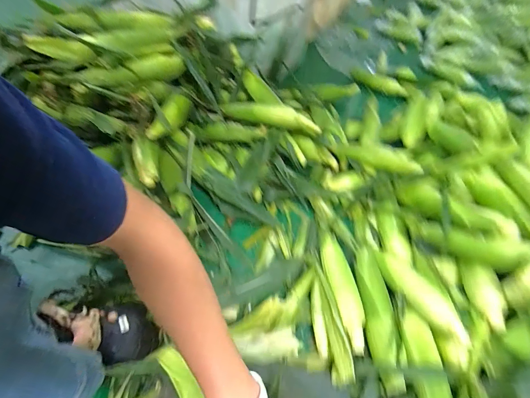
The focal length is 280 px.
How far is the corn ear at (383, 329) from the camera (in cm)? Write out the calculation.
Endpoints: (367, 247), (392, 394)
Actual size: about 26.5 cm
Size in pixels = sqrt((392 - 367)^2 + (394 - 247)^2) = 149 px
Distance from the camera = focal length * actual size / size in pixels = 280 * 26.5 / 149 = 49.8 cm
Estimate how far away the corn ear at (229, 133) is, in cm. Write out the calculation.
Endpoints: (193, 130), (266, 132)
Actual size: about 19.1 cm
Size in pixels = sqrt((266 - 193)^2 + (132 - 130)^2) = 73 px
Distance from the camera = focal length * actual size / size in pixels = 280 * 19.1 / 73 = 73.3 cm
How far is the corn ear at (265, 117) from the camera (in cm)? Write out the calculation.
Endpoints: (221, 107), (319, 127)
Actual size: about 26.0 cm
Size in pixels = sqrt((319 - 221)^2 + (127 - 107)^2) = 100 px
Distance from the camera = focal length * actual size / size in pixels = 280 * 26.0 / 100 = 72.8 cm
